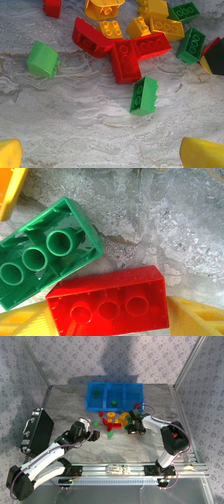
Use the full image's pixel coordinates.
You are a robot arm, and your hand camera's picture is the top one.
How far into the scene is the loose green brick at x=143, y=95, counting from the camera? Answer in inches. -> 8.5
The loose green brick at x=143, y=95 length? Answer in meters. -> 0.054
